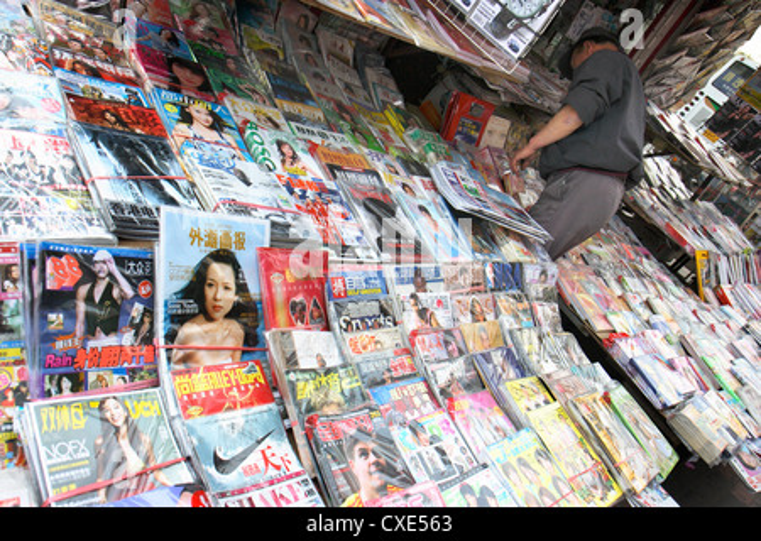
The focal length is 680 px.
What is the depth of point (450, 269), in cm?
210.2
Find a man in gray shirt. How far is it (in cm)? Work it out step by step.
Pixel: (589, 142)
Edges: (557, 257), (613, 34)
Size in pixels = sqrt((613 - 557)^2 + (257 - 34)^2) = 230 px
Real size: about 87.9 cm
Depth = focal length * real size / size in pixels = 680 * 87.9 / 230 = 259.9 cm
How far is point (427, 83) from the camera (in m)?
3.058
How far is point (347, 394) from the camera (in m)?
1.485
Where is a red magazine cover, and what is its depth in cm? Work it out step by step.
Pixel: (220, 387)
Edges: (175, 393), (268, 382)
Size in pixels = sqrt((268 - 175)^2 + (393 - 382)^2) = 94 px
Real size: about 18.8 cm
Depth = focal length * real size / size in pixels = 680 * 18.8 / 94 = 136.0 cm
